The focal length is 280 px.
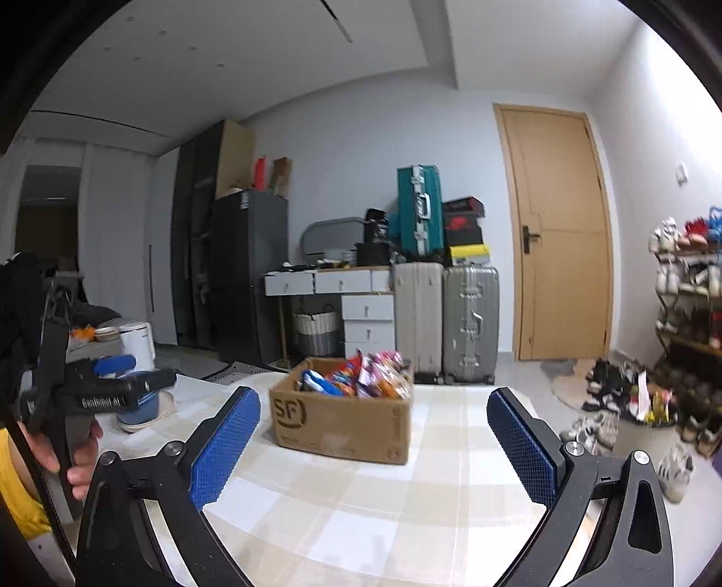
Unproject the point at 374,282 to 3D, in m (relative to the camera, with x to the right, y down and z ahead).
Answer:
(0.008, -0.201, 1.890)

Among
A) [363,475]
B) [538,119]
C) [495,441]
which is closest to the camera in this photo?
[363,475]

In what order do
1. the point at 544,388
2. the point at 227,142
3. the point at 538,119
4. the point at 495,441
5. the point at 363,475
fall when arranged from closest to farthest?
the point at 363,475 < the point at 495,441 < the point at 544,388 < the point at 538,119 < the point at 227,142

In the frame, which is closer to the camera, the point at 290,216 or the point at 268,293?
the point at 268,293

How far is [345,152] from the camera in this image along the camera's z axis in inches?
91.38

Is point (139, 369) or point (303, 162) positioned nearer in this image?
point (139, 369)

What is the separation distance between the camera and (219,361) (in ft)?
7.696

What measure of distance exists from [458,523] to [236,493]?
0.275m

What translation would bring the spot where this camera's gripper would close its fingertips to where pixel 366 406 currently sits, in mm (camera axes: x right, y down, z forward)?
(-10, 87, 218)

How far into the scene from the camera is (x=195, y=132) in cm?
228.0

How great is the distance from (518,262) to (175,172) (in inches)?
149.66

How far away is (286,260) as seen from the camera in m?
2.533

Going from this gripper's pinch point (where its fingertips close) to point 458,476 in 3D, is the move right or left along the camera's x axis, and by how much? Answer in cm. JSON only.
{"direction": "right", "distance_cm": 11.3}

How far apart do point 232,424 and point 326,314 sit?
2.004 m

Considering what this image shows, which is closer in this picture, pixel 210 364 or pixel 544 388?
pixel 544 388

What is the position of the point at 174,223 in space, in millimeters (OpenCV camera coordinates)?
(-2257, -1009, 2440)

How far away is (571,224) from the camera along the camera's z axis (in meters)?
1.910

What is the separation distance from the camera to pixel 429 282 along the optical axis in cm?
175.1

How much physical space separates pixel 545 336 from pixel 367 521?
2402mm

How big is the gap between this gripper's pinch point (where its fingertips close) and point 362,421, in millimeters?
249

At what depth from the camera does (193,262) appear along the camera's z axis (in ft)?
7.964

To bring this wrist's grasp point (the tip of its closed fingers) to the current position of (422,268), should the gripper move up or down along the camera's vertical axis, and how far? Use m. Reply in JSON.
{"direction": "up", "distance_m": 0.316}

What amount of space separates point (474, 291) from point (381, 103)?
2059 millimetres

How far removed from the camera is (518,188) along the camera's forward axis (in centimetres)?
199.8

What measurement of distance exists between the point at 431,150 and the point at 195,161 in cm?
249.9

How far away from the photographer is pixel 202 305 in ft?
8.128

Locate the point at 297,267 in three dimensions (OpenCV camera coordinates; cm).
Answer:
(-59.8, -35.3, 210.8)
